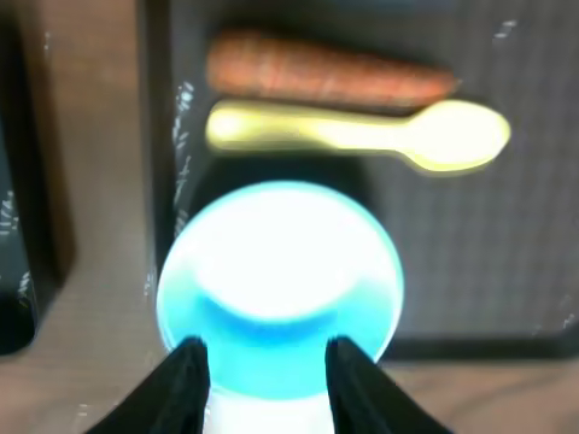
Given the spot at pixel 127,33 and the spot at pixel 191,383, the farther one from the lens is the spot at pixel 127,33.
The estimated distance from the spot at pixel 127,33 to the spot at pixel 414,51 is fifteen centimetres.
From the viewpoint of this photo, the spot at pixel 421,134 is twenty-two centimetres away.
From the viewpoint of this photo, the spot at pixel 321,21 is twenty centimetres away.
The z-distance from the camera to the spot at pixel 270,159 is twenty-two centimetres.
The spot at pixel 144,101 appears at a camera distance of twenty-one centimetres.
As far as I can tell, the spot at pixel 414,51 is twenty-one centimetres from the camera.
